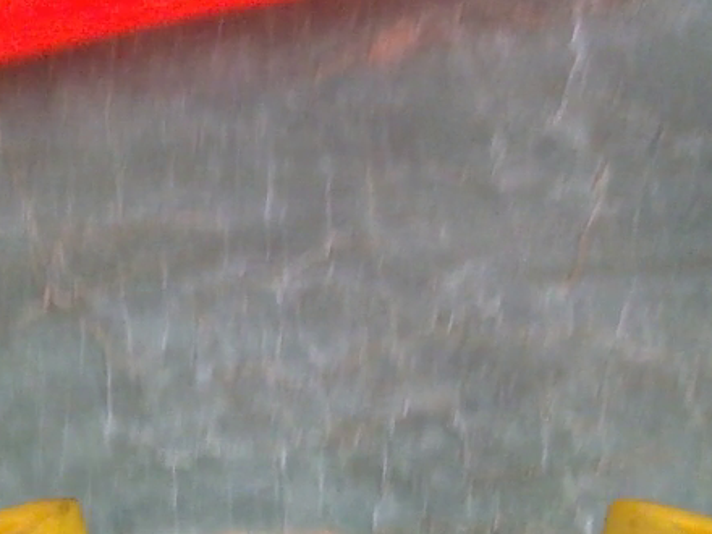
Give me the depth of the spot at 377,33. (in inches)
8.8
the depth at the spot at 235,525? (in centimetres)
20.3
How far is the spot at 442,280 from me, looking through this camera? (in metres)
0.206
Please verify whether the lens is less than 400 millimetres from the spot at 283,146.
yes
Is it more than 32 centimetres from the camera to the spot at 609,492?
no
